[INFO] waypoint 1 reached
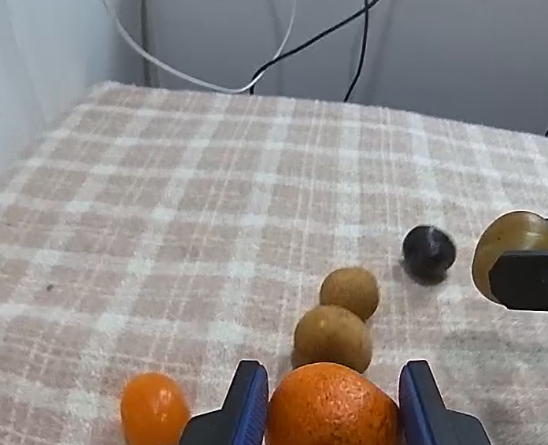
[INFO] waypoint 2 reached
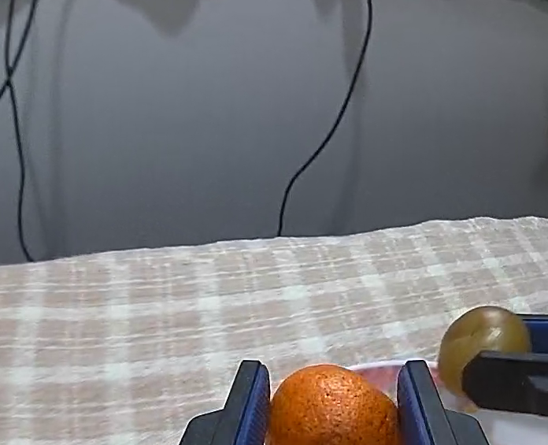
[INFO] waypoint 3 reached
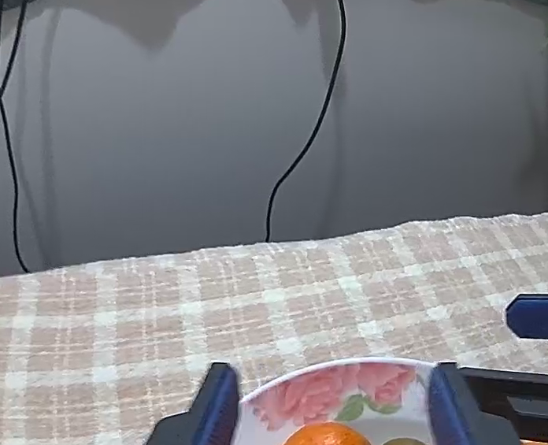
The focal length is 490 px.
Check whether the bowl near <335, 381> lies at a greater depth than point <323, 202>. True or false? False.
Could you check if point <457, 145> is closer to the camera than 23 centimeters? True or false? False.
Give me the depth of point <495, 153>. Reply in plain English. The range from the camera to point <495, 153> is 52.6 centimeters.
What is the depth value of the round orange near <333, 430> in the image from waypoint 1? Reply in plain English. Measured from the camera, the round orange near <333, 430> in the image from waypoint 1 is 10.4 centimeters away.
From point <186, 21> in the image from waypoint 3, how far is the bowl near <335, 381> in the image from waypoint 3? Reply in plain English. The actual distance between point <186, 21> in the image from waypoint 3 and the bowl near <335, 381> in the image from waypoint 3 is close to 29.5 centimeters.
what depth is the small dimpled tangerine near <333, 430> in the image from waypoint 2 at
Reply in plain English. The small dimpled tangerine near <333, 430> in the image from waypoint 2 is at a depth of 10.4 centimeters.
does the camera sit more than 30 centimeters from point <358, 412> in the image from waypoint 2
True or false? False.
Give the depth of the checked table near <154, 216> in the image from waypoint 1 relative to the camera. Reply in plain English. The checked table near <154, 216> in the image from waypoint 1 lies at roughly 24.8 centimeters from the camera.
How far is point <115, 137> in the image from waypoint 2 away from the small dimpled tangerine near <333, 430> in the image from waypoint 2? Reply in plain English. The distance separating point <115, 137> in the image from waypoint 2 and the small dimpled tangerine near <333, 430> in the image from waypoint 2 is roughly 34.9 centimeters.
